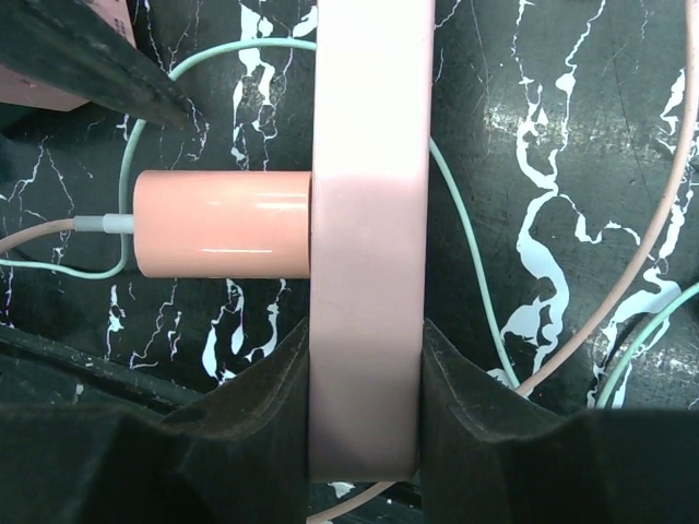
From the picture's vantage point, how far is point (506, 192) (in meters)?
0.193

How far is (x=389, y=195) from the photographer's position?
110 millimetres

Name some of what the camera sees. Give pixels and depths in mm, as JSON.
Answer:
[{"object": "socket strip", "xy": [368, 164], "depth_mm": 110}]

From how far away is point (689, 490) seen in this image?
2.9 cm

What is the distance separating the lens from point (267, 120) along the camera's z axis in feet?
0.742

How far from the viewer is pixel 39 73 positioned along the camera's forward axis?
0.100m

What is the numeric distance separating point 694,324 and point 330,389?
15.1 centimetres

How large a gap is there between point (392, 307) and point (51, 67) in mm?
86

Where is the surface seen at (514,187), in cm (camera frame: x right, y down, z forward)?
(6.8, -3.1, 19.2)

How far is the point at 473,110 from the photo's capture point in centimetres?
19.4

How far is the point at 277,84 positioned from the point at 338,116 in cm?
12.7

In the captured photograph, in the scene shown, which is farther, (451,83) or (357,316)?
(451,83)

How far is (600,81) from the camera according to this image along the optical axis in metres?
0.177

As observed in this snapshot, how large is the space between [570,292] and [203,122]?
0.188 meters

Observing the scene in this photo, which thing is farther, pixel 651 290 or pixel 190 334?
pixel 190 334

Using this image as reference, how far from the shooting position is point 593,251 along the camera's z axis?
18.4cm

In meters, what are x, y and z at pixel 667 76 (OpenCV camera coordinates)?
(0.118, -0.069, 0.169)

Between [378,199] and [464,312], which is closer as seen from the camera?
[378,199]
